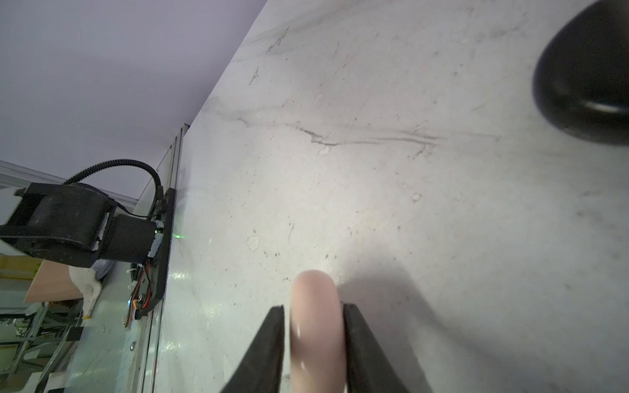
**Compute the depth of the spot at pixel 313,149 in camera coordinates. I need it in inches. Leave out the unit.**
6.8

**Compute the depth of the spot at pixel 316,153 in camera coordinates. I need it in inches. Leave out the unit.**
6.7

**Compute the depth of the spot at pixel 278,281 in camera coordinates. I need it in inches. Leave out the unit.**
6.0

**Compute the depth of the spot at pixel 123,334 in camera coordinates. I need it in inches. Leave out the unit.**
13.4

